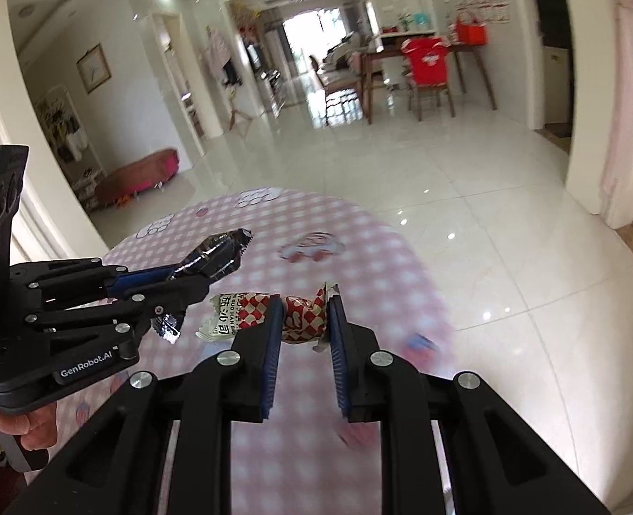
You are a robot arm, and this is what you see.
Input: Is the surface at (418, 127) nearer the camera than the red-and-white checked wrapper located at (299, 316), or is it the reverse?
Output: red-and-white checked wrapper located at (299, 316)
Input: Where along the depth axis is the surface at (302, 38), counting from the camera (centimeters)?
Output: 415.3
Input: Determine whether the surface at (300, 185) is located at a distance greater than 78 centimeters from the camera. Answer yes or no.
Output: Yes
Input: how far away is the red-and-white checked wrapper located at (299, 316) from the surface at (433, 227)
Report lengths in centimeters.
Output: 131.5
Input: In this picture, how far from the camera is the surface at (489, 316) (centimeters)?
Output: 88.2
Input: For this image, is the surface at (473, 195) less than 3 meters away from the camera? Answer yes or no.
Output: Yes
